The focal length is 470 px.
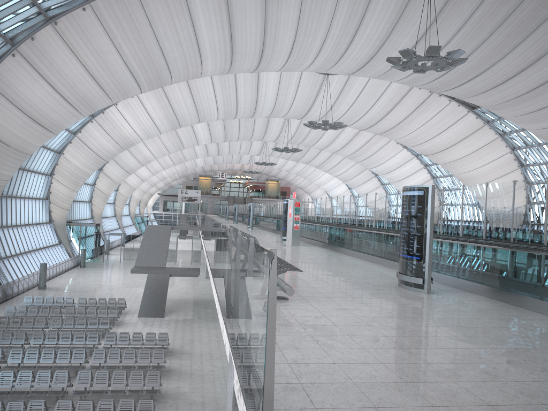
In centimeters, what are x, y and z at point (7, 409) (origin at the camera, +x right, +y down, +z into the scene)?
(-703, 536, 1250)

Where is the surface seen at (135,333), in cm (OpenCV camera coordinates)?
(-588, 545, 2017)

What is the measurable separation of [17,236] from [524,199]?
36.8 m

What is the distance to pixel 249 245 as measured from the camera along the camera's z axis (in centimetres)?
336

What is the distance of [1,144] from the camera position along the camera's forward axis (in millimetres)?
27439

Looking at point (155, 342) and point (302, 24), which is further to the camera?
point (302, 24)

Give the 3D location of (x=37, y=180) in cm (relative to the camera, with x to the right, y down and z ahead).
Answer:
(-2056, -221, 4130)

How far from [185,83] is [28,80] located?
18.4m

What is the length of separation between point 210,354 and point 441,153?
40701mm

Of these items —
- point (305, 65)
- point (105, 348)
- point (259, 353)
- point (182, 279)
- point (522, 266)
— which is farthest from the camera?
point (182, 279)

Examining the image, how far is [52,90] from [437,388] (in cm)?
2812

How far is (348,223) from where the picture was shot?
20653 millimetres

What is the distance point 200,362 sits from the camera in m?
19.3

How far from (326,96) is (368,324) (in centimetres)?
4312

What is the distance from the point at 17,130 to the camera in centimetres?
2757

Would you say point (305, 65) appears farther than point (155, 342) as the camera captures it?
Yes

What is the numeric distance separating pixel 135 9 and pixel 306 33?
10119 mm

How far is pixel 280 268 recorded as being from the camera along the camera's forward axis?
6849 mm

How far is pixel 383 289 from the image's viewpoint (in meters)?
8.39

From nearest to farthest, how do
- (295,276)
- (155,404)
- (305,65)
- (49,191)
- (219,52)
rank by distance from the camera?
(295,276)
(155,404)
(219,52)
(305,65)
(49,191)

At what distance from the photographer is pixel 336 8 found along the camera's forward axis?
27.1m

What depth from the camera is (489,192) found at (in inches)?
427

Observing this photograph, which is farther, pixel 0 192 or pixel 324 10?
pixel 0 192
